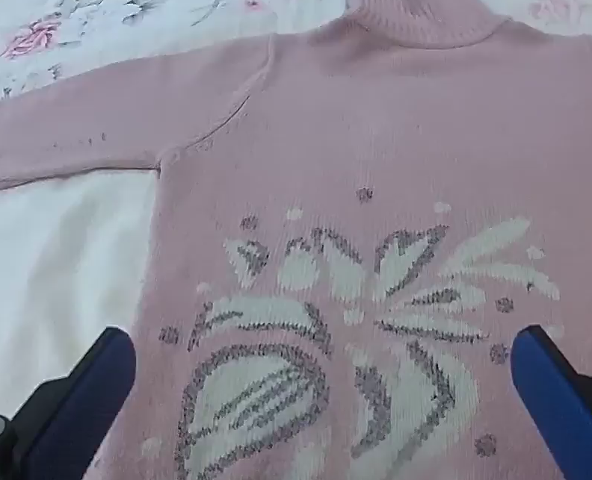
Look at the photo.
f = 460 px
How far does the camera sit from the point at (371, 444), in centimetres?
22.8 centimetres
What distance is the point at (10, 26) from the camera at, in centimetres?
54.3 centimetres
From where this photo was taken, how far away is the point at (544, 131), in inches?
12.9 inches
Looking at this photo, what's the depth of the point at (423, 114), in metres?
0.362 metres
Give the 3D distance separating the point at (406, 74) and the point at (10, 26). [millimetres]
587 millimetres
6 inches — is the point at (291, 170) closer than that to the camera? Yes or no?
no
